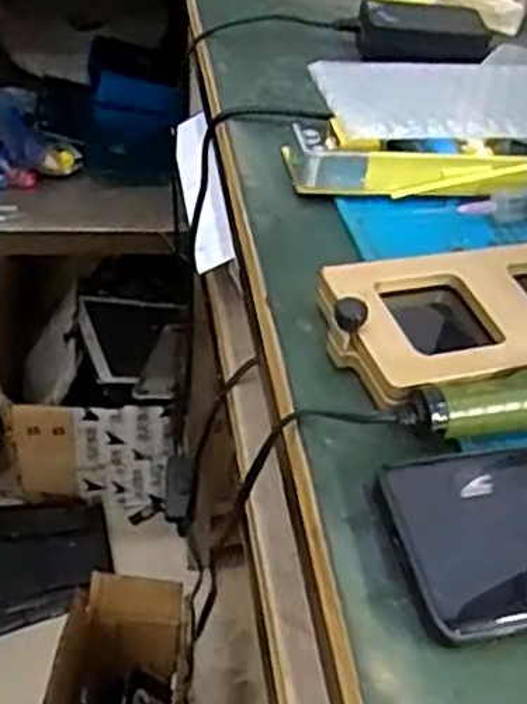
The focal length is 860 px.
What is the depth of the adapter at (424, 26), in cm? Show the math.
Edge pixels: (357, 28), (491, 41)
Actual span ≈ 9.5 cm
Span in the image = √((491 − 357)² + (41 − 28)²) = 135 px
Depth = focal length × actual span / span in the image = 860 × 9.5 / 135 = 60.5 cm
